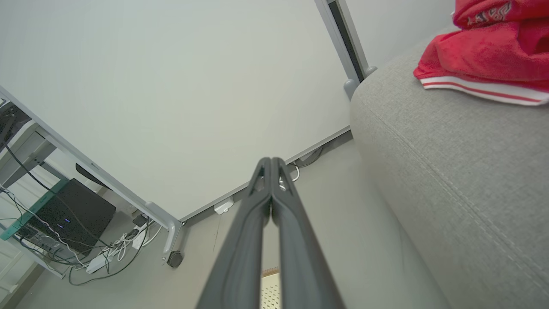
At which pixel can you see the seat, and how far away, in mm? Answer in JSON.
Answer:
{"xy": [463, 172], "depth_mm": 193}

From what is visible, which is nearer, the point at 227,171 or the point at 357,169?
the point at 357,169

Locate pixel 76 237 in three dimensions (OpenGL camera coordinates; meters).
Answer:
(-1.496, -0.641, -1.534)

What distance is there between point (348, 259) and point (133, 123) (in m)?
0.799

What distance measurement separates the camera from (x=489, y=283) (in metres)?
0.156

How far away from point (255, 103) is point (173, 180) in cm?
48.0

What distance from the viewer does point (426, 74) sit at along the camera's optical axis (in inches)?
10.90

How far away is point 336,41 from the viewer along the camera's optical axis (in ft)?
2.083

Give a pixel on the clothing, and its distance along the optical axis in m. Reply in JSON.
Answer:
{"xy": [485, 56], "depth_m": 0.186}

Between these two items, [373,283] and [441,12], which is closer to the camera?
[373,283]

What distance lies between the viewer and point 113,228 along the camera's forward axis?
1.763 m

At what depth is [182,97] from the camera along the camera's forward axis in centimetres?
68.9

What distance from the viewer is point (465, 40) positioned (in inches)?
8.27

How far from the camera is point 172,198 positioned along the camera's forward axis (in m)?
0.922

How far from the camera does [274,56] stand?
643 millimetres

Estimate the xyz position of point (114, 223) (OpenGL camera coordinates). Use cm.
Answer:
(-141.6, -62.8, -183.4)

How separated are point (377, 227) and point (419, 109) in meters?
0.385

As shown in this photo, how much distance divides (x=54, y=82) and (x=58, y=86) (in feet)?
0.051
